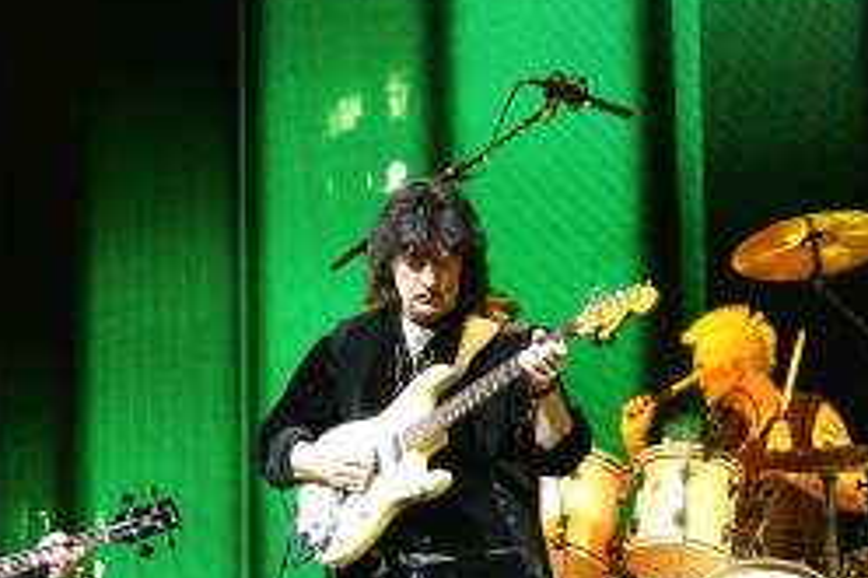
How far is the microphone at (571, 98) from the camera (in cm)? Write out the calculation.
Opposite edges: (523, 83), (633, 117)
Physical span across the line of sight ~ 33.5 cm
Span in the image = sqrt((633 - 523)**2 + (117 - 83)**2) = 115 px
Focal length ~ 2120 px
Depth = focal length * physical span / span in the image = 2120 * 33.5 / 115 = 617.6 cm
